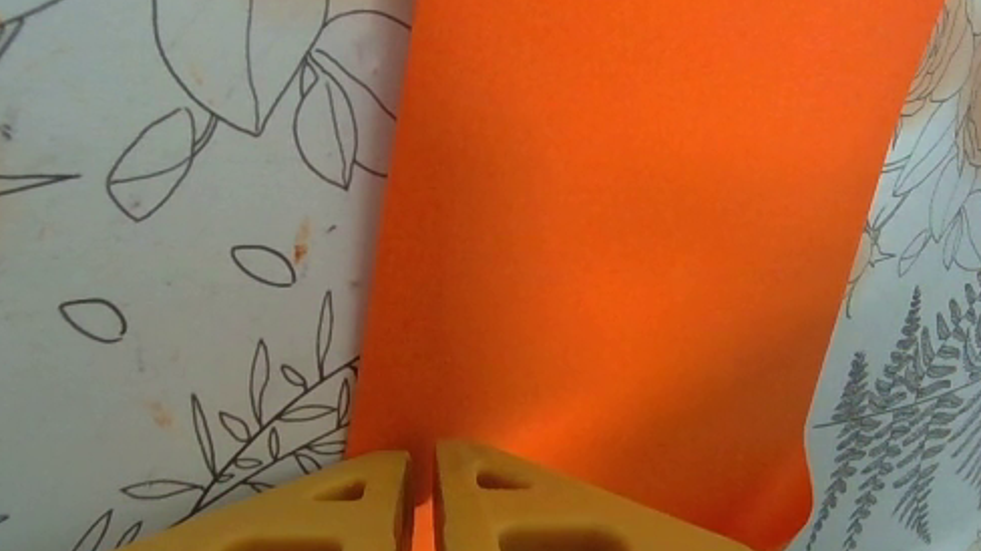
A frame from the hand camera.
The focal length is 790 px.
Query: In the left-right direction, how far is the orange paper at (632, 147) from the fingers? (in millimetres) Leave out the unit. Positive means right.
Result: 25
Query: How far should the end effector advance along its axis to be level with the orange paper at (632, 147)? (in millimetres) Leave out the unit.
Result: 19
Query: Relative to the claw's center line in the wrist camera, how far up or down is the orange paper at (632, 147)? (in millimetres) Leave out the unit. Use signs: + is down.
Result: -35
